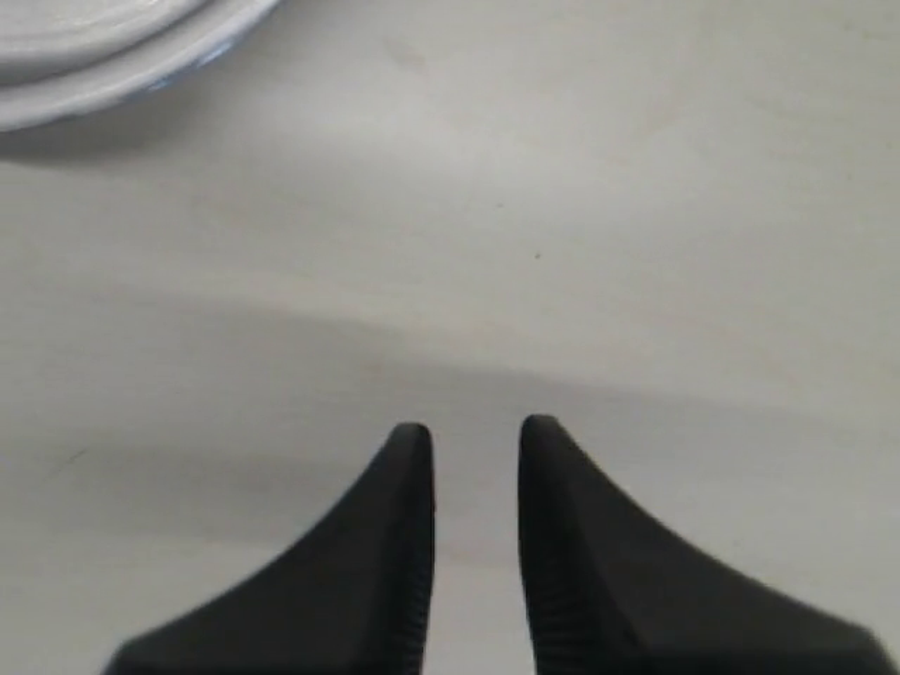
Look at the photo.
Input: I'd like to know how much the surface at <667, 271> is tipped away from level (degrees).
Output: ~0 deg.
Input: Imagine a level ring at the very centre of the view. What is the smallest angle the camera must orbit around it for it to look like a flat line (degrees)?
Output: ~71 deg.
